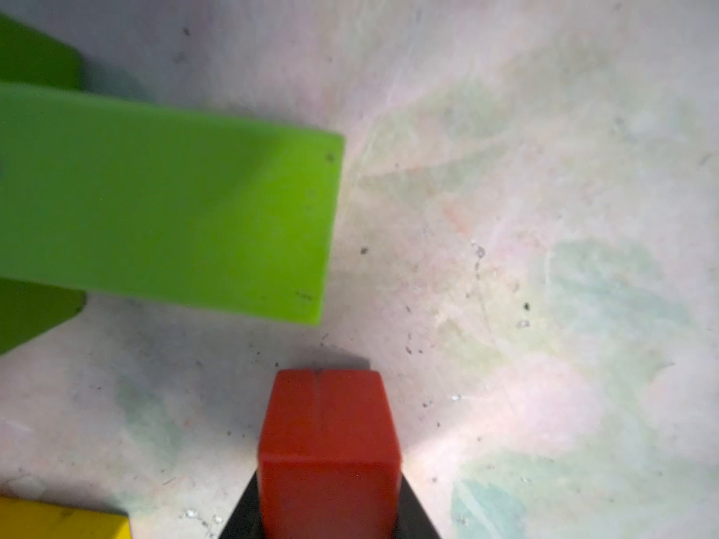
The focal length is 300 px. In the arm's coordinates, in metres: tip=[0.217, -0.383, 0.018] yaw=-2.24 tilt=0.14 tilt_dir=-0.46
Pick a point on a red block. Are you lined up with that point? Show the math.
Red block: pixel (346, 504)
Spot straight below the gripper: (329, 447)
Gap right in the image ~ 0.004 m
Gap up in the image ~ 0.016 m, ignoring height (the point only appears below the landing spot because of the viewpoint)
Image right, in the arm's axes = (cos(yaw), sin(yaw)) = (cos(-2.24), sin(-2.24)) = (-0.620, -0.784)
Image up, in the arm's axes = (-sin(yaw), cos(yaw)) = (0.784, -0.620)
Move = gap right * image right + gap up * image up = 0.004 * (-0.620, -0.784) + 0.016 * (0.784, -0.620) = (0.010, -0.013) m
Goal = tip + move = (0.217, -0.383) + (0.010, -0.013) = (0.227, -0.396) m
Length of the move = sqrt(0.010**2 + (-0.013)**2) = 0.016 m
Lined up (within 0.02 m)? 0.016 < 0.02, so yes
